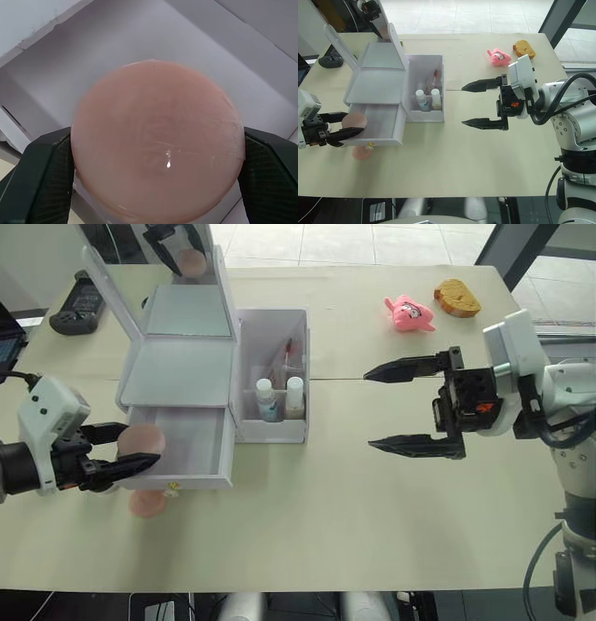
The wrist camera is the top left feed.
Q: How much is the distance from the spot at pixel x=238, y=175 to the pink makeup sponge at pixel x=157, y=139?
A: approximately 3.3 cm
Q: If I'm looking through this camera, how far away is the spot at pixel x=238, y=175?
A: approximately 10.0 cm
Q: Next: the pink makeup sponge at pixel x=157, y=139 or the spot at pixel x=238, y=51, which is closer to the camera?
A: the pink makeup sponge at pixel x=157, y=139
Q: the spot at pixel x=57, y=125 further from lens than the spot at pixel x=133, y=71
Return a boolean.
A: true
Q: Depth of the spot at pixel x=272, y=25 from the viewer?
A: approximately 15.7 cm
